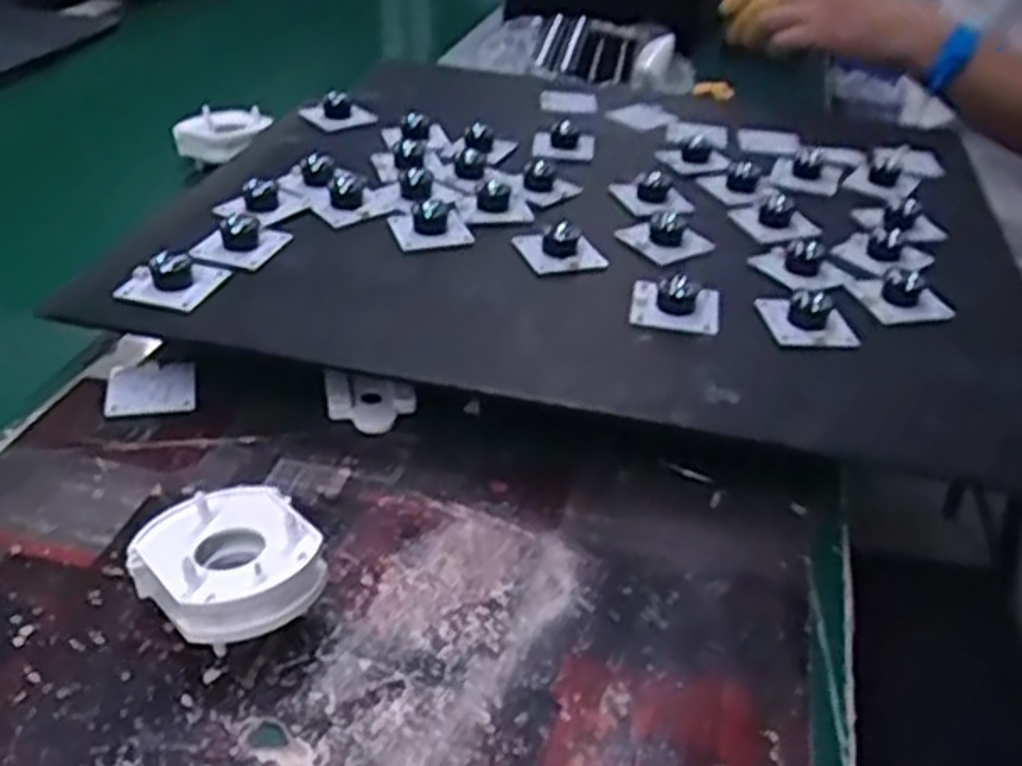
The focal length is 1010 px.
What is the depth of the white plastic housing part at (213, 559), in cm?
38.6
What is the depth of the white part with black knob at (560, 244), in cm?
57.6
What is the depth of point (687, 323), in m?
0.52
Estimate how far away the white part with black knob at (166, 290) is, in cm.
53.2
